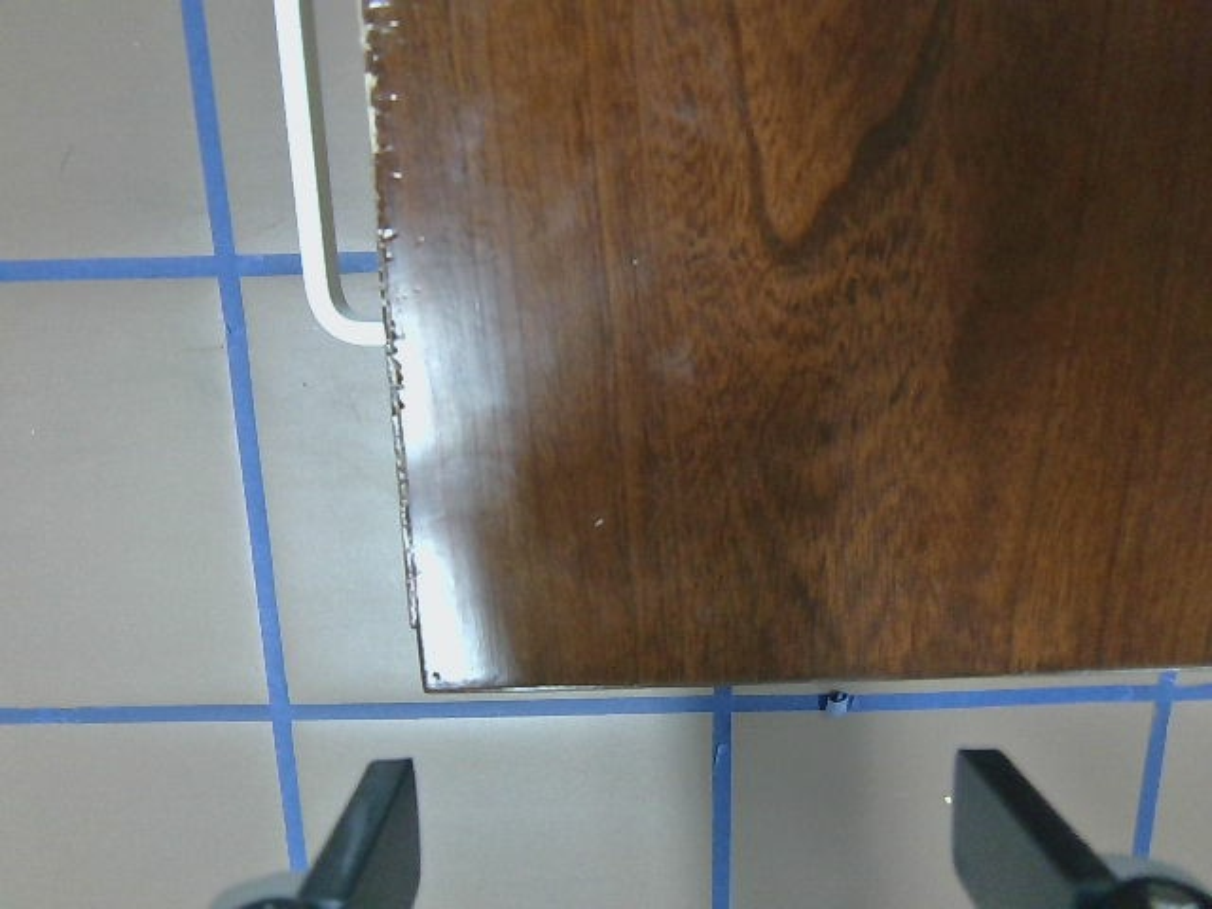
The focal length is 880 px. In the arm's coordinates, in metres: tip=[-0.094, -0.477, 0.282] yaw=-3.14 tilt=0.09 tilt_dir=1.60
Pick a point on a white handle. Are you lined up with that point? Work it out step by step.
White handle: pixel (311, 188)
Where the gripper would land: (658, 613)
Gap right in the picture: about -0.110 m
Gap up in the picture: about 0.119 m
Picture right, in the arm's axes = (cos(yaw), sin(yaw)) = (cos(-3.14), sin(-3.14)) = (-1.000, -0.002)
Picture up, in the arm's axes = (-sin(yaw), cos(yaw)) = (0.002, -1.000)
Move = gap right * picture right + gap up * picture up = -0.110 * (-1.000, -0.002) + 0.119 * (0.002, -1.000) = (0.110, -0.119) m
Target = tip + move = (-0.094, -0.477) + (0.110, -0.119) = (0.016, -0.596) m
Distance to move = sqrt(0.110^2 + (-0.119)^2) = 0.162 m
Lined up (within 0.02 m)? 0.162 >= 0.02, so no
